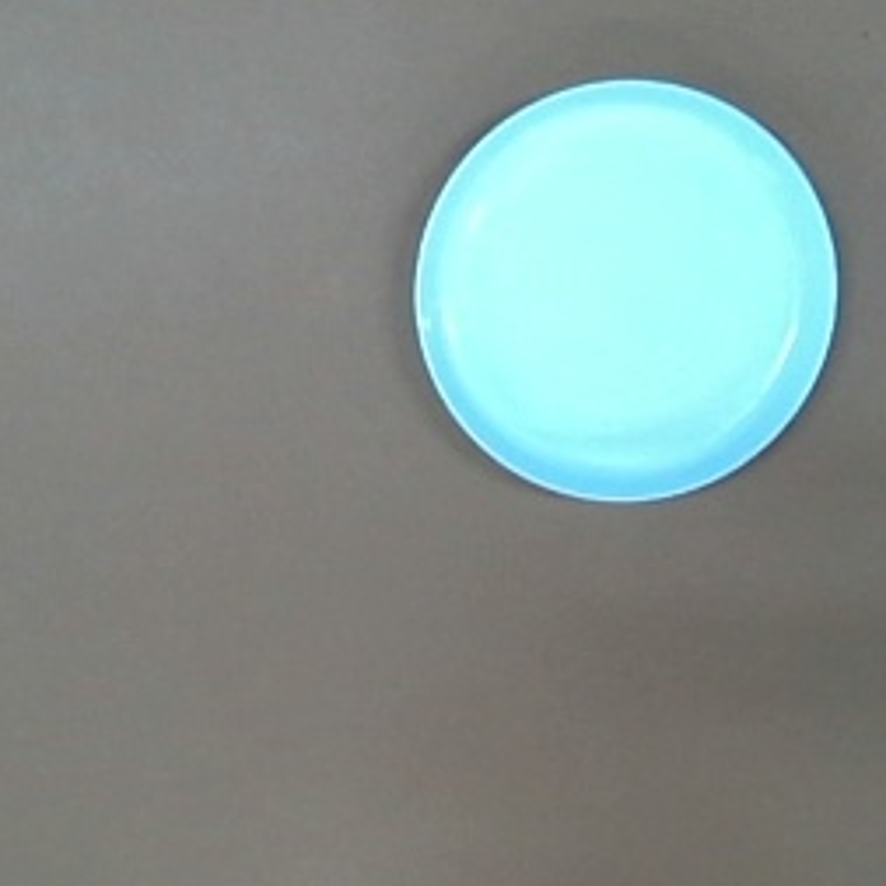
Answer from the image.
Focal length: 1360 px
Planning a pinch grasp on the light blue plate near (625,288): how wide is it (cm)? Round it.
18 cm
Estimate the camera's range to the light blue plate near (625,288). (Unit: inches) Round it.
24 in
